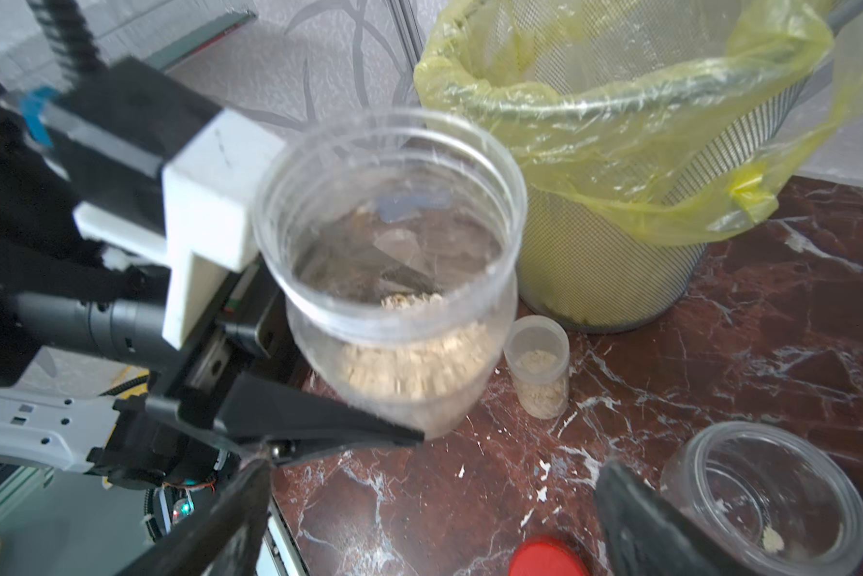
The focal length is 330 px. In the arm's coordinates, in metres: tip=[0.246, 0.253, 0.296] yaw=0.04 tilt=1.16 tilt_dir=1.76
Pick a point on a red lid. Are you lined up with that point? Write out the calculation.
Red lid: at (543, 556)
Spot straight below the gripper: (531, 538)
Offset right in the image ~ 0.010 m
Offset up in the image ~ -0.012 m
Image right, in the arm's axes = (cos(yaw), sin(yaw)) = (cos(0.04), sin(0.04)) = (0.999, 0.040)
Image up, in the arm's axes = (-sin(yaw), cos(yaw)) = (-0.040, 0.999)
Move = offset right * image right + offset up * image up = 0.010 * (0.999, 0.040) + (-0.012) * (-0.040, 0.999) = (0.010, -0.012) m
New position = tip + move = (0.246, 0.253) + (0.010, -0.012) = (0.256, 0.241) m
Length of the move = sqrt(0.010**2 + (-0.012)**2) = 0.016 m
Lined up (within 0.02 m)? 0.016 < 0.02, so yes
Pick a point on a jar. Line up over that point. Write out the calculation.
Jar: at (756, 486)
Spot straight below the gripper: (531, 538)
Offset right in the image ~ 0.191 m
Offset up in the image ~ 0.032 m
Image right, in the arm's axes = (cos(yaw), sin(yaw)) = (cos(0.04), sin(0.04)) = (0.999, 0.040)
Image up, in the arm's axes = (-sin(yaw), cos(yaw)) = (-0.040, 0.999)
Move = offset right * image right + offset up * image up = 0.191 * (0.999, 0.040) + 0.032 * (-0.040, 0.999) = (0.190, 0.040) m
New position = tip + move = (0.246, 0.253) + (0.190, 0.040) = (0.436, 0.293) m
Length of the move = sqrt(0.190**2 + 0.040**2) = 0.194 m
Already lined up (within 0.02 m)? 0.194 >= 0.02, so no
